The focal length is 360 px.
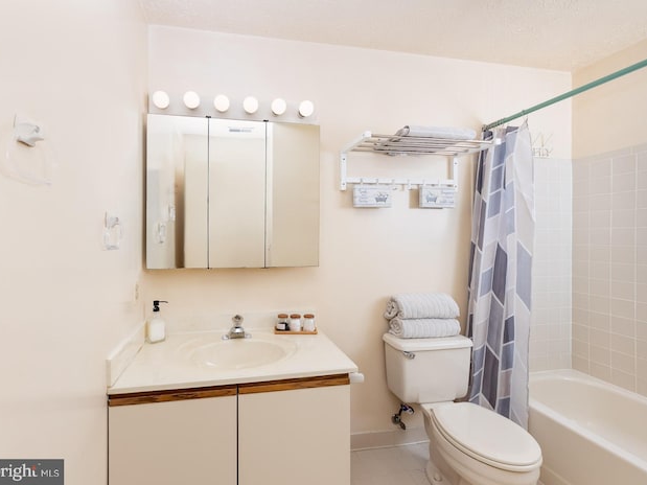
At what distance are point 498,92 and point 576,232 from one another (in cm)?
104

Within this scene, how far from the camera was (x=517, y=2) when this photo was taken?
167cm

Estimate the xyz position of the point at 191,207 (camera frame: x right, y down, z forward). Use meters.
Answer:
(-0.64, -0.17, 1.76)

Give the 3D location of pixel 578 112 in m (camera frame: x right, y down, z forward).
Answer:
(1.63, -0.83, 2.36)

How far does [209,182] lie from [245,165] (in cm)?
19

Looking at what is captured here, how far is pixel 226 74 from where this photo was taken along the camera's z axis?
189cm

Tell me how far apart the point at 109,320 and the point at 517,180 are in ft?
6.73

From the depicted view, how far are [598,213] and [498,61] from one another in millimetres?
1114

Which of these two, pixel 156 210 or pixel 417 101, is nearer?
pixel 156 210

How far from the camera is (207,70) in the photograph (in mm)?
1865

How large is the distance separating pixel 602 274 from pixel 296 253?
1.86m

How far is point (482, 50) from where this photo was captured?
2.10 meters

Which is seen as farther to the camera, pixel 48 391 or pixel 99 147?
pixel 99 147

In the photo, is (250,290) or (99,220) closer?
(99,220)

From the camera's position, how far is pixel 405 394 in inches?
74.1

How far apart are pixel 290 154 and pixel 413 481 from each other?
69.9 inches

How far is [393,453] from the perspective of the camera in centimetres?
207

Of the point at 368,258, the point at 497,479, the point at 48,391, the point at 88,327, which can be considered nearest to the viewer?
the point at 48,391

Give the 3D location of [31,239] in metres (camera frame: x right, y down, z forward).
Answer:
(-0.60, -0.01, 0.74)

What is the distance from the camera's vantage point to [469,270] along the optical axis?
219 cm

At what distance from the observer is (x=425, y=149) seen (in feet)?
6.63

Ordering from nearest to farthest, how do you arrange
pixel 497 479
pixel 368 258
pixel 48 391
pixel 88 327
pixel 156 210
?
1. pixel 48 391
2. pixel 88 327
3. pixel 497 479
4. pixel 156 210
5. pixel 368 258

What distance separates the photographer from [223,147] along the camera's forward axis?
70.2 inches
